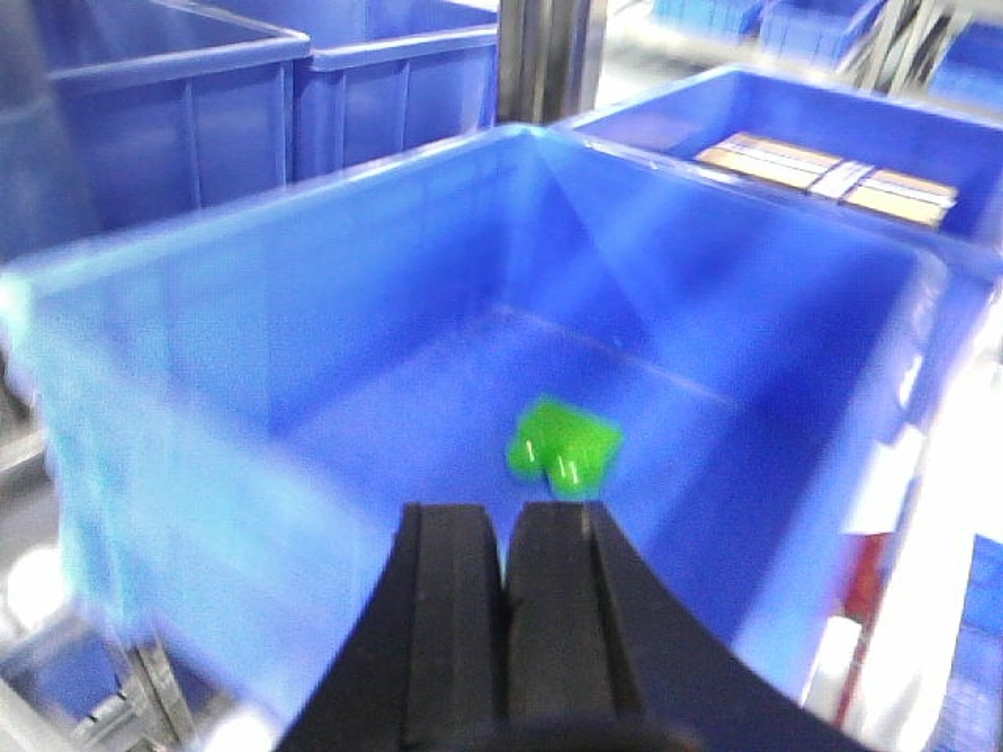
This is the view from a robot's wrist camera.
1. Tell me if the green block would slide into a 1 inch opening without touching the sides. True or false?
False.
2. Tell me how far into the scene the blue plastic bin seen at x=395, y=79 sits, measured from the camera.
32.4 inches or so.
